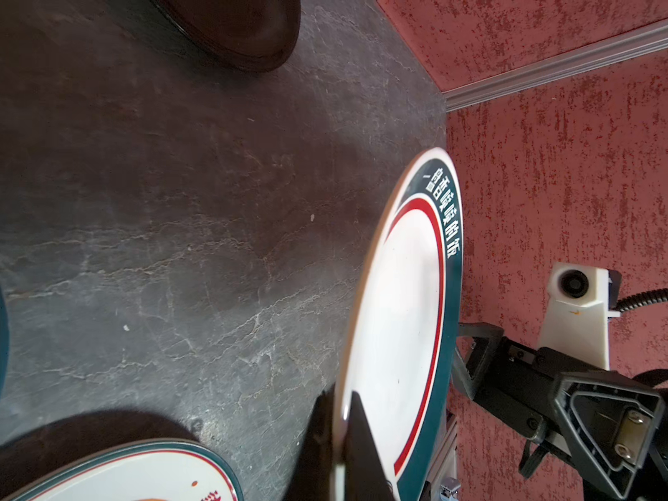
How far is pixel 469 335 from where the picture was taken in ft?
0.764

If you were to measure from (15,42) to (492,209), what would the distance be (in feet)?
2.397

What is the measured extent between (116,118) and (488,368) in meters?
0.324

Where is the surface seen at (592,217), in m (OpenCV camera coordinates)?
(0.504, -0.061, 0.545)

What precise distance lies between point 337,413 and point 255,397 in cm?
18.0

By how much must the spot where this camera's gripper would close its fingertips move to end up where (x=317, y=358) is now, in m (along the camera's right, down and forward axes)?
(-0.017, 0.054, 0.196)

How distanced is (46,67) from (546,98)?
0.768 metres

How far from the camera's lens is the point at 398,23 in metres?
0.465

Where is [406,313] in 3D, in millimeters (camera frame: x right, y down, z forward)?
(42, 35, 165)

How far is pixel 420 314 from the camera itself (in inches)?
7.38

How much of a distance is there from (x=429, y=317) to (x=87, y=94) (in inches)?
9.35

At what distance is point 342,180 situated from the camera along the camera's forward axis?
32.5cm

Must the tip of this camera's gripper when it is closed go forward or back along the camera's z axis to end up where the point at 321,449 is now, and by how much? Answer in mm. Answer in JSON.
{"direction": "back", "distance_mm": 24}

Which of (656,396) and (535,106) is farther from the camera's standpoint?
(535,106)

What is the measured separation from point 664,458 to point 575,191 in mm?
532

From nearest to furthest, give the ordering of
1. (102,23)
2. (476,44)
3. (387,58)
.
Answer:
1. (102,23)
2. (387,58)
3. (476,44)

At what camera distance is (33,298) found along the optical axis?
132 mm

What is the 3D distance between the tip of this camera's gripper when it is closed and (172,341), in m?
0.133

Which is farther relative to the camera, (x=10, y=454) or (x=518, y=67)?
(x=518, y=67)

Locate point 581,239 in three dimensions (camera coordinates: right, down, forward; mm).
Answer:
(492, -21, 555)

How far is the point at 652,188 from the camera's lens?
49.6cm

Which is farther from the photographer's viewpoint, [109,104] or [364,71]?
[364,71]

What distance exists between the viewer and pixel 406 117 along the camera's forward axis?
46.5cm

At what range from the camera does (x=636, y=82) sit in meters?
0.504

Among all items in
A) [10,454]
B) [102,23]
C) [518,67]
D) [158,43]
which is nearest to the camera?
[10,454]

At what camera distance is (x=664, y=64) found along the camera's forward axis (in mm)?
483

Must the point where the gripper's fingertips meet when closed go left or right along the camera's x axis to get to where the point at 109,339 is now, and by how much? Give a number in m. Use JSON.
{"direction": "left", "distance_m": 0.122}
